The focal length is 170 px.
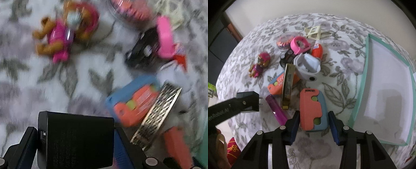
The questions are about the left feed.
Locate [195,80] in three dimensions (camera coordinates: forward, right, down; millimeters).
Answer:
(250, 157, -7)

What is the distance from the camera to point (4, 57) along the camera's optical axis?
14.6cm

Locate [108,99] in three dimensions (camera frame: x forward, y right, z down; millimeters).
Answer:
(166, 4, 15)

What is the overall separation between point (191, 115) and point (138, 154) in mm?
183

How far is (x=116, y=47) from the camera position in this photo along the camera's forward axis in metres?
0.201

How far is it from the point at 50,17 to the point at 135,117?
0.148 metres

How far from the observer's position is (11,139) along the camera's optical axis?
131 mm

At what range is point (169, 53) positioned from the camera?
19.1 centimetres

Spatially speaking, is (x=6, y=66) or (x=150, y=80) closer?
(x=6, y=66)

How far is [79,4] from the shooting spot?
16.2cm

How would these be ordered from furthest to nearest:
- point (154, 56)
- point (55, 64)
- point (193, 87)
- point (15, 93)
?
point (193, 87) → point (154, 56) → point (55, 64) → point (15, 93)

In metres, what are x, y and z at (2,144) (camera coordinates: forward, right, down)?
(0.126, -0.093, 0.057)

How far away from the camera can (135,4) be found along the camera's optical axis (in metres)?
0.198

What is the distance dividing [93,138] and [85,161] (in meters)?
0.016

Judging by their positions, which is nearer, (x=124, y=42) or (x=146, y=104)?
(x=146, y=104)

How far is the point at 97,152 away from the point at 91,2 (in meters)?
0.188

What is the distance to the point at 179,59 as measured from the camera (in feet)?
0.715

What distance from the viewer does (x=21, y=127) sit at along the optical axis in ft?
0.452

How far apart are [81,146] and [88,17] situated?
0.410 ft

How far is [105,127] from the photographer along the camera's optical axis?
0.109 metres

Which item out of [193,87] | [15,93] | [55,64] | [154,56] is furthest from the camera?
[193,87]

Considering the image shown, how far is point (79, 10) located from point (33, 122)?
0.401 ft

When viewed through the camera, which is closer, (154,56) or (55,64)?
(55,64)
